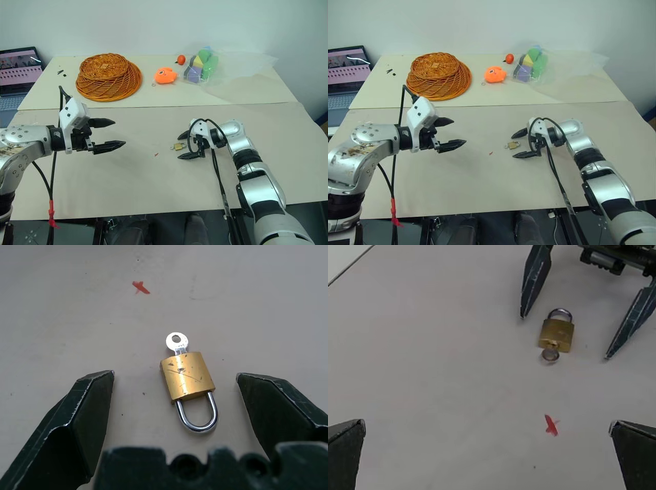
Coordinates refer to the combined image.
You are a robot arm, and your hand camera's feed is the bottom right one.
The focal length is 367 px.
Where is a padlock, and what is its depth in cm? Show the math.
Position in the image: (557, 334)
Opposite edges: (540, 332), (571, 338)
Size in the image = √((571 − 540)² + (338 − 332)²) = 32 px
Real size ≈ 2.2 cm
Distance from the camera = focal length × real size ÷ size in the image = 367 × 2.2 ÷ 32 = 25.2 cm
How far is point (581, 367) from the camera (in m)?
0.253
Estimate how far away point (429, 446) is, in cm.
22.4
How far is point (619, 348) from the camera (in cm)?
25.4
